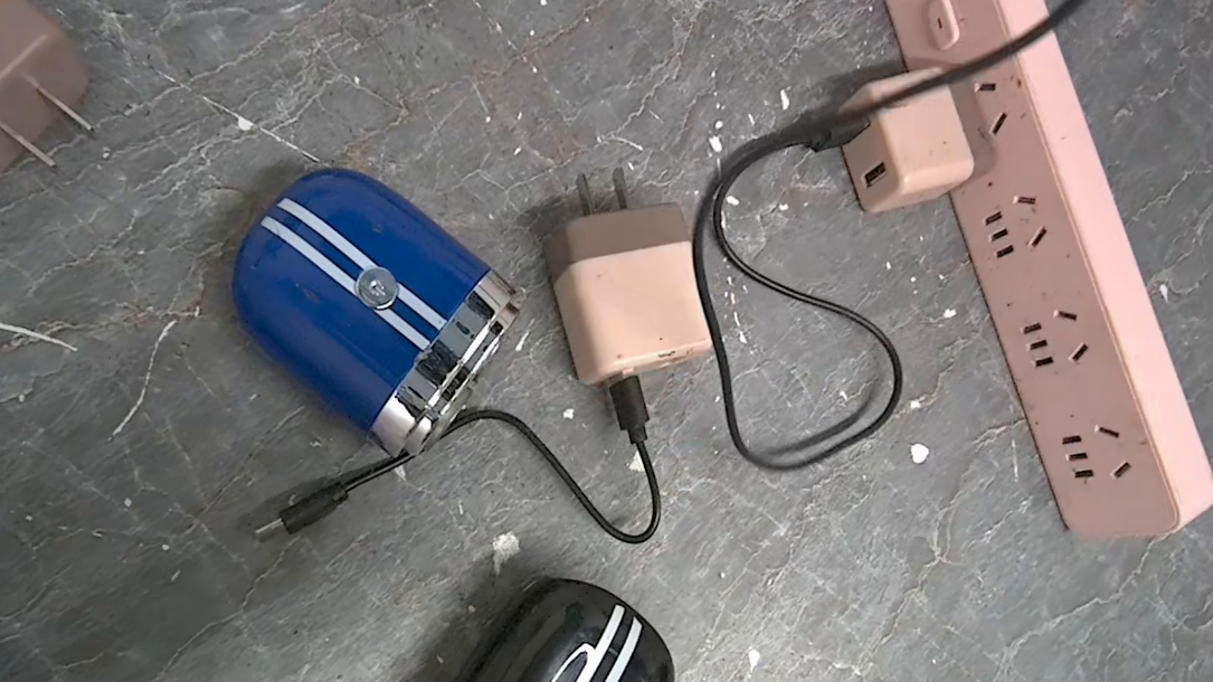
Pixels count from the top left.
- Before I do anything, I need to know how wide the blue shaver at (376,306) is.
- 0.066 metres
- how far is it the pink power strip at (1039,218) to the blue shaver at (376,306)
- 0.236 metres
